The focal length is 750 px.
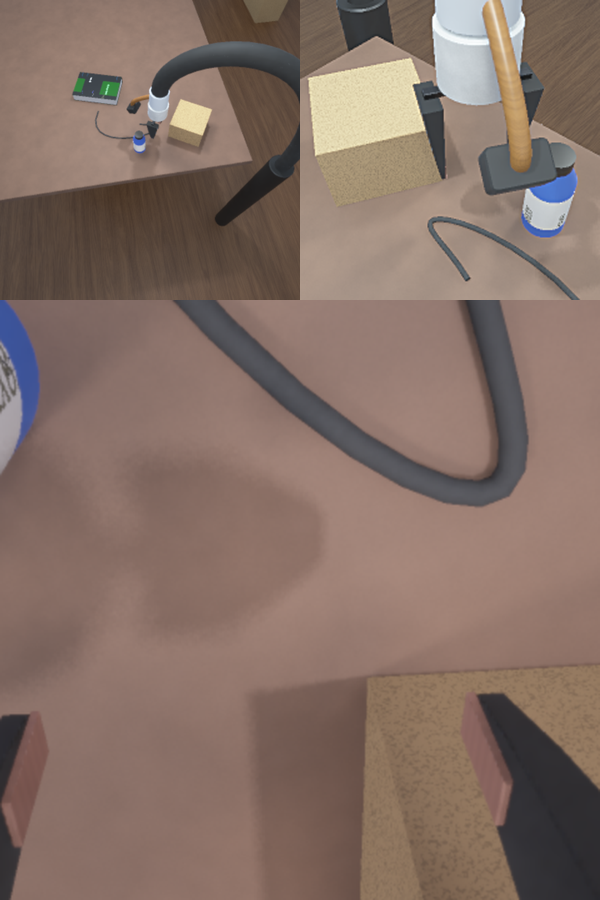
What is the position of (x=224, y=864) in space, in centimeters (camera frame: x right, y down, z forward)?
(-2.3, 7.8, 22.4)

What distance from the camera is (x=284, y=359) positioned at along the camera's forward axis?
0.146 meters

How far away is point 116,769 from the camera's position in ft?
0.657

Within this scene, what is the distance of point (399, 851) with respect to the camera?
158 millimetres

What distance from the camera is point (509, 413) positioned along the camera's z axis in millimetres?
150

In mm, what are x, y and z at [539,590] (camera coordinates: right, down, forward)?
(55, -3, 180)

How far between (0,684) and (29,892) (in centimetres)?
8.0

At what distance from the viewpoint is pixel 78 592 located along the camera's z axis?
0.170 m

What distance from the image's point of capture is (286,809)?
0.698 feet

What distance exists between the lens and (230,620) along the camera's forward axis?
0.582 ft

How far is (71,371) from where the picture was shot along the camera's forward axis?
0.143 m

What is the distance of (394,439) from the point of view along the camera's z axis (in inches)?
6.16

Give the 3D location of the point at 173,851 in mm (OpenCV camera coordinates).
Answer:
(-37, 73, 219)
